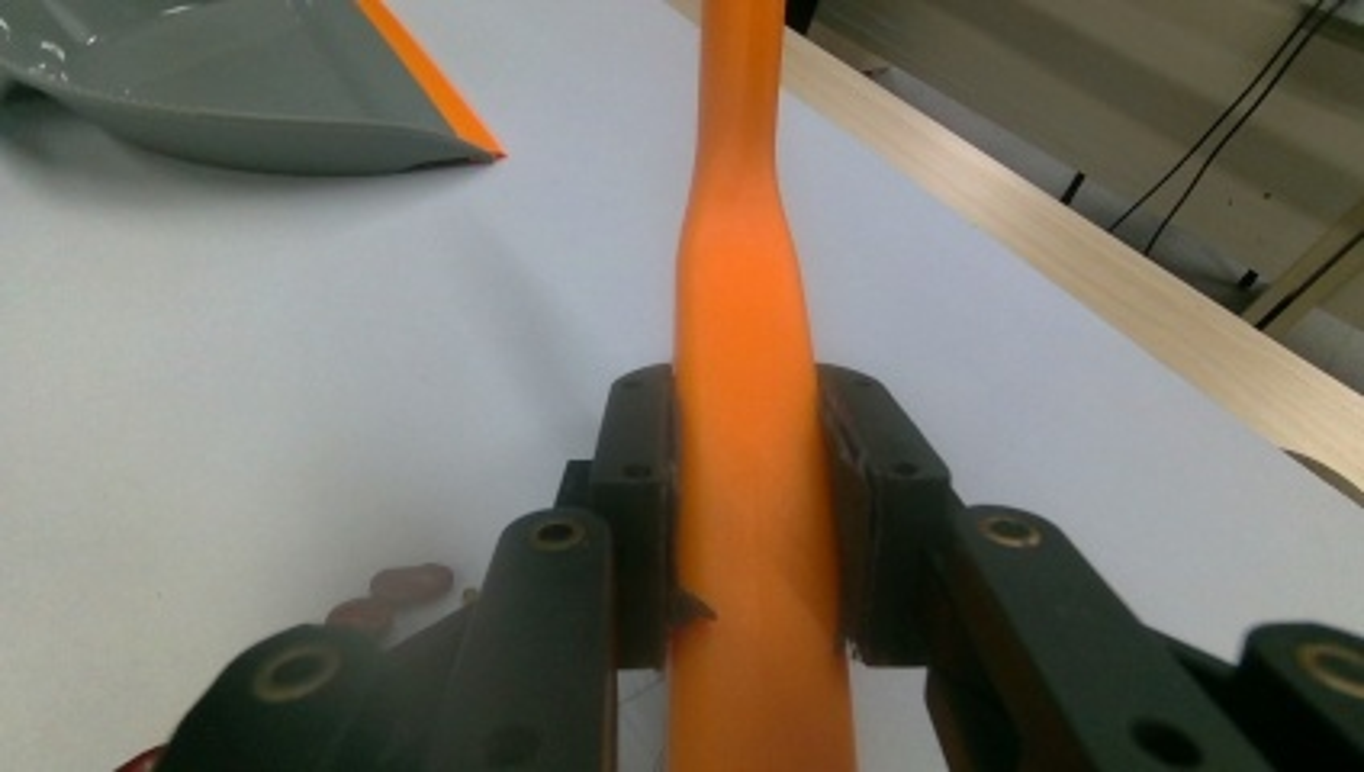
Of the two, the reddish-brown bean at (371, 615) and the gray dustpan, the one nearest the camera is the reddish-brown bean.
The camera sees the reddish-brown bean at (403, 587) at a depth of 0.16 m.
